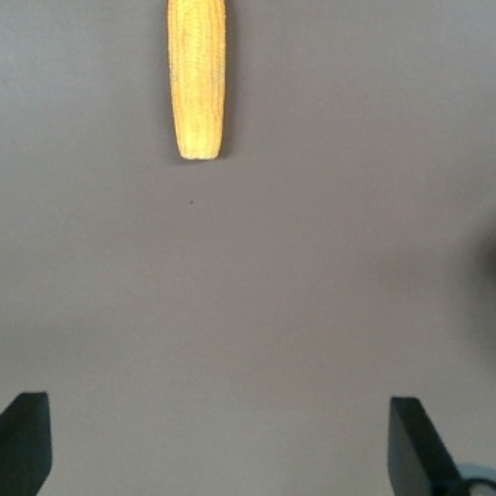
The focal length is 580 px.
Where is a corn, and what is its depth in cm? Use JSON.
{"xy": [194, 8], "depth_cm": 49.6}
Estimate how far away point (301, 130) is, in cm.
56.2
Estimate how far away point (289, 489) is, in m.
0.643
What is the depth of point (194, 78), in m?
0.507
